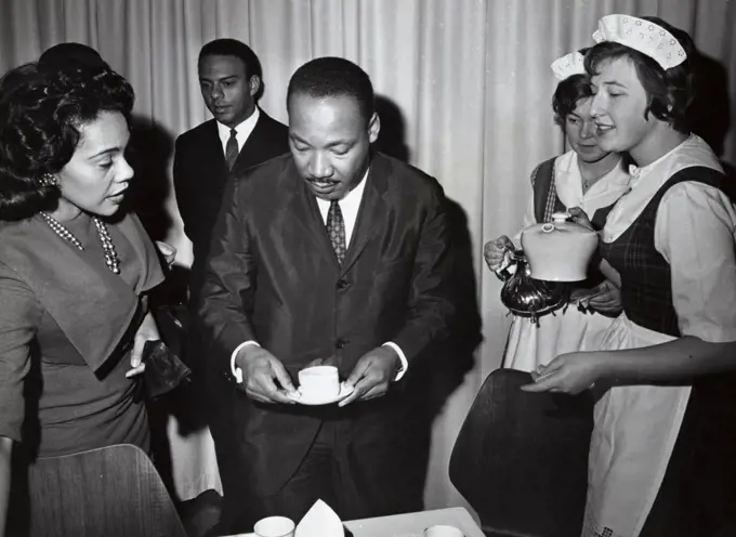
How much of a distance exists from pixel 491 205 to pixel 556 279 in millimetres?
1324

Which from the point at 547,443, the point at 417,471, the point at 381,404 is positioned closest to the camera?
the point at 547,443

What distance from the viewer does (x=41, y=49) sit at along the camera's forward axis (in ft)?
10.6

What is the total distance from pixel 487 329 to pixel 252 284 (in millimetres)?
1702

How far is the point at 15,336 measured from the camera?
140cm

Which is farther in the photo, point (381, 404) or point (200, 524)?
point (200, 524)

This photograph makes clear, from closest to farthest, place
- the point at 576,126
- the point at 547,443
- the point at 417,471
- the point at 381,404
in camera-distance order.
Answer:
the point at 547,443 → the point at 381,404 → the point at 576,126 → the point at 417,471

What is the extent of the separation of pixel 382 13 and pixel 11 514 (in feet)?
8.30

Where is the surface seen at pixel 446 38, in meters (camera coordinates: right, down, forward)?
(0.36, -1.07, 3.04)

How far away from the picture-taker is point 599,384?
75.6 inches

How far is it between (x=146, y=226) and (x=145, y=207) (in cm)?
10

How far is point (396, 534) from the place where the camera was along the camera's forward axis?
1.27 m

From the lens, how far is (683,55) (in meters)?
1.66

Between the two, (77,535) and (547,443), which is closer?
(77,535)

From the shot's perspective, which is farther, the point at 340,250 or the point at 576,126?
the point at 576,126

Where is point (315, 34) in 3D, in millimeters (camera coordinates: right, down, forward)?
(-247, -1100, 3076)

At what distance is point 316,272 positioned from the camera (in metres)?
1.89

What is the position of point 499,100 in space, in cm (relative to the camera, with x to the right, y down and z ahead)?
(62, -79, 308)

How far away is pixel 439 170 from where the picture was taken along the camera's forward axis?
318cm

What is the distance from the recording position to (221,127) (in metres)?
3.10

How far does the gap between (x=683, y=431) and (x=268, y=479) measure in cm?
115

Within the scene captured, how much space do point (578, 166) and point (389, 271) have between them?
1.10 metres

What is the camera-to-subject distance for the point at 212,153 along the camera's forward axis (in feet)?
10.2
